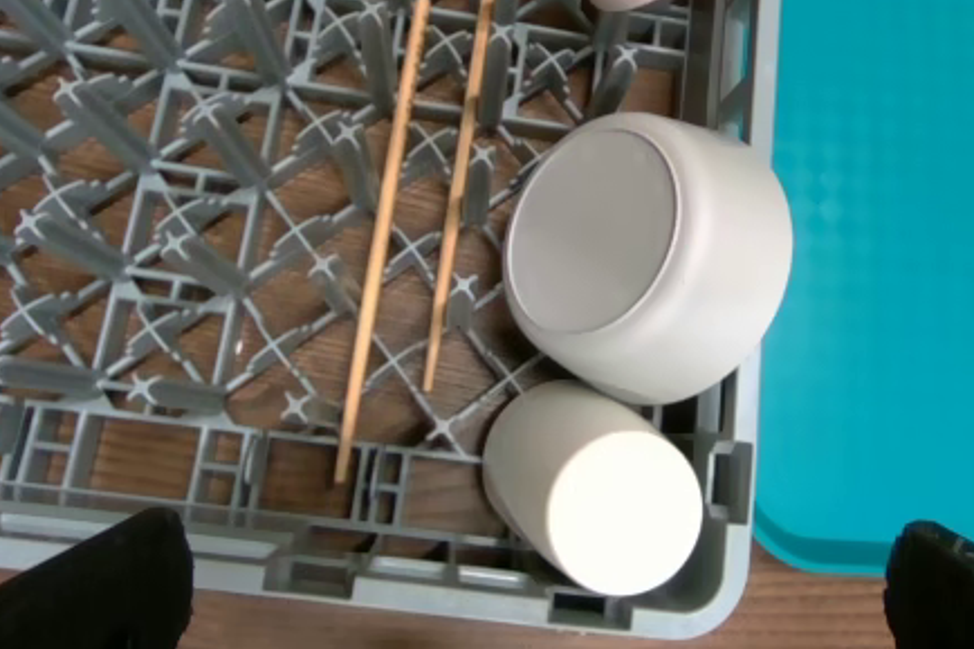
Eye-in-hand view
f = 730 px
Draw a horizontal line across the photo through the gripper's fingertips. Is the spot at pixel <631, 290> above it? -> yes
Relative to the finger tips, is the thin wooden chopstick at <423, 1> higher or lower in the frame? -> higher
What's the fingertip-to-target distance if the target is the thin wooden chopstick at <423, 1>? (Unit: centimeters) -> 32.8 cm
